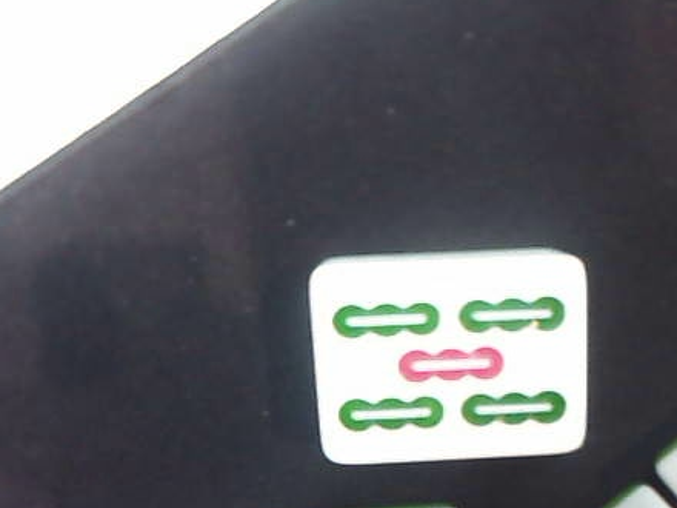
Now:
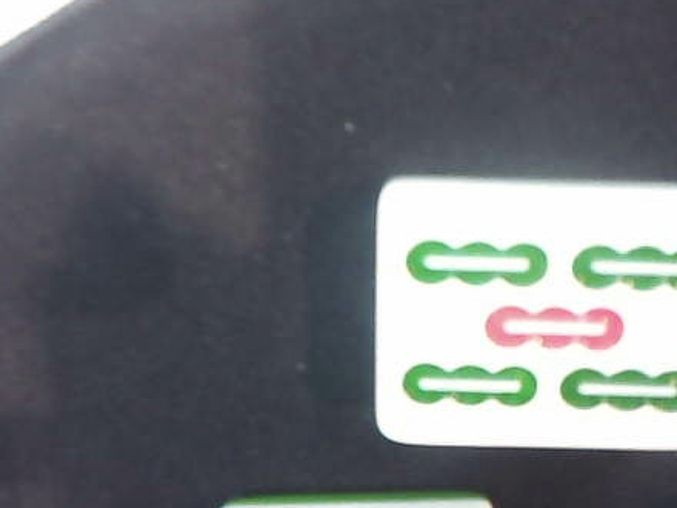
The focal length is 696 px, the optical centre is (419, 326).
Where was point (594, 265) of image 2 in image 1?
[475, 315]
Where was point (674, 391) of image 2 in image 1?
[549, 407]
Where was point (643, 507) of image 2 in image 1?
out of view
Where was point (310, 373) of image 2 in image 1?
[272, 418]
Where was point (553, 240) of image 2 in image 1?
[441, 299]
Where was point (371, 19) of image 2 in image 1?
[301, 142]
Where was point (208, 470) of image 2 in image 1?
[193, 506]
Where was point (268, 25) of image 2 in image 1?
[223, 152]
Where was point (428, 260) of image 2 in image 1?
[349, 320]
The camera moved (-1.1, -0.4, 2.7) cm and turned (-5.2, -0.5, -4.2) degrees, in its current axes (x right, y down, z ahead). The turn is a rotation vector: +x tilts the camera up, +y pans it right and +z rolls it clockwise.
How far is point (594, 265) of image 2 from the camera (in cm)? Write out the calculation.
Same point in image 1: (475, 315)
Lens distortion: small
Corrected for the turn = (475, 315) rotated by (5.2, 0.5, 4.2) degrees = (484, 256)
Shift in x = 484 - 594 = -110 px
Pixels from centre = 484 - 419 = 65 px
Depth = (focal length * move right - pixels from centre * move ahead) / shift = (696 * (-1.1) - 65 * 2.7) / (-110) = (-765.6 - 175.5) / (-110) = -941.1 / (-110) = 8.6 cm
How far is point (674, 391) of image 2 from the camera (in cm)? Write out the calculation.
Same point in image 1: (549, 407)
Lens distortion: small
Corrected for the turn = (549, 407) rotated by (5.2, 0.5, 4.2) degrees = (550, 353)
Shift in x = 550 - 674 = -124 px
Pixels from centre = 550 - 419 = 131 px
Depth = (focal length * move right - pixels from centre * move ahead) / shift = (696 * (-1.1) - 131 * 2.7) / (-124) = (-765.6 - 353.7) / (-124) = -1119.3 / (-124) = 9.0 cm
